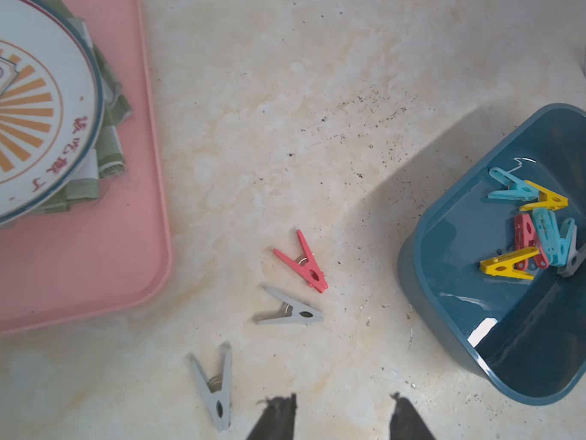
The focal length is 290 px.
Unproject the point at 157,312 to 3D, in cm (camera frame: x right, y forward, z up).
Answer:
(-10.6, 24.2, -7.0)

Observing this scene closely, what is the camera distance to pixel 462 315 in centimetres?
24.8

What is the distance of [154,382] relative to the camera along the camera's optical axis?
8.99 inches

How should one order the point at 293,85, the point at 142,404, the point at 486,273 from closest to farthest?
the point at 142,404, the point at 486,273, the point at 293,85

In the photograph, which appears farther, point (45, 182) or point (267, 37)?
point (267, 37)

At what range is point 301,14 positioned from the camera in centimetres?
32.9

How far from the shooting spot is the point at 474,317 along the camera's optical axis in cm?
24.8

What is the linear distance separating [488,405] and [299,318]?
0.189 metres

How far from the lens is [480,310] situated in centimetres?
25.0

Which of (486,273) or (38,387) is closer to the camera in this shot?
(38,387)

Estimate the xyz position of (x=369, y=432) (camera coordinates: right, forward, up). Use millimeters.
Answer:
(64, 221, -165)

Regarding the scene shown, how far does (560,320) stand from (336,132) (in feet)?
0.888

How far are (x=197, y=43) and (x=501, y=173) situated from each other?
333 mm

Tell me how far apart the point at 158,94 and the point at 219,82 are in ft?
0.183

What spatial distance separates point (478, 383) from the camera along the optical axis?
23.4 cm

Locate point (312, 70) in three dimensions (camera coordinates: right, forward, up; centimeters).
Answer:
(2.3, 31.1, 14.5)

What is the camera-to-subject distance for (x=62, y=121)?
0.264m

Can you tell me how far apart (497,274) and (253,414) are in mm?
248

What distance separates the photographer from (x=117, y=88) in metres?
0.276

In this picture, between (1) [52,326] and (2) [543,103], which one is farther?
(2) [543,103]

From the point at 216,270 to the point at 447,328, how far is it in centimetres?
18.7

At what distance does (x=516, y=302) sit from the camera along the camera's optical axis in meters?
0.254

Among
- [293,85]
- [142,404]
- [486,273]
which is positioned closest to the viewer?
[142,404]
